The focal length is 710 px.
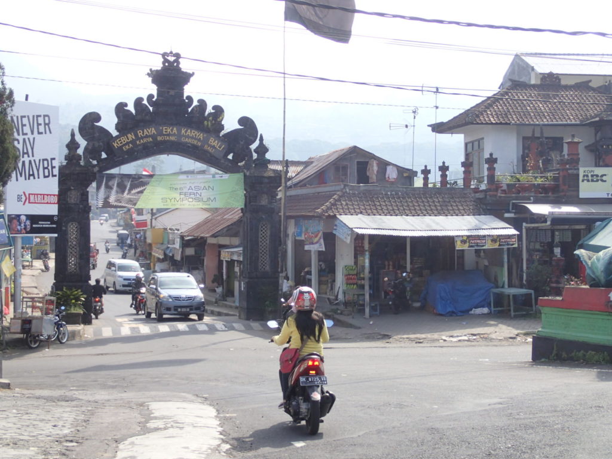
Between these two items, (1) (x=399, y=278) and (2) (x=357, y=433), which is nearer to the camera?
(2) (x=357, y=433)

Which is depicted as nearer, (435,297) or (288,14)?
(288,14)

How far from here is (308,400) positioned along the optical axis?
25.9 feet

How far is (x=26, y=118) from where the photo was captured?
744 inches

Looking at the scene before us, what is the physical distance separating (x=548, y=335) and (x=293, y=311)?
7.05m

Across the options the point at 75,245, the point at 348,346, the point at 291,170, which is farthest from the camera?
the point at 291,170

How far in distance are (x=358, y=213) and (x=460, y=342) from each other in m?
6.30

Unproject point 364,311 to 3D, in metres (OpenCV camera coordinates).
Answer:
(1.93, 2.68, 23.28)

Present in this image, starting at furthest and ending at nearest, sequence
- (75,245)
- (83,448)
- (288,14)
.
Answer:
(75,245), (288,14), (83,448)

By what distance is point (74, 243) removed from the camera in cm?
2162

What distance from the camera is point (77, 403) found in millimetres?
9898

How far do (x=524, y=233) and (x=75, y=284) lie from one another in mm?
15297

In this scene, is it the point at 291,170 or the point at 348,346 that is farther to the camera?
the point at 291,170

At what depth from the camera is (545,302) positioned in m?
13.7

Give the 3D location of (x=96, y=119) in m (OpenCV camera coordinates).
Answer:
(-6.50, -3.42, 22.02)

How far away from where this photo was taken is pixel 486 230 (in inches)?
931

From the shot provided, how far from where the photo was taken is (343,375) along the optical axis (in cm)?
1258

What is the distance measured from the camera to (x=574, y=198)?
25.6 meters

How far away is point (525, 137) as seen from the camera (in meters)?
34.1

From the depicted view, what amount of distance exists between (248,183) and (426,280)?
7422 mm

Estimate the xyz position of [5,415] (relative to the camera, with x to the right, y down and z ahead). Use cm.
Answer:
(-355, 220, 838)

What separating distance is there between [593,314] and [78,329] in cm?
1359

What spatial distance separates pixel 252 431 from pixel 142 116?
1572cm
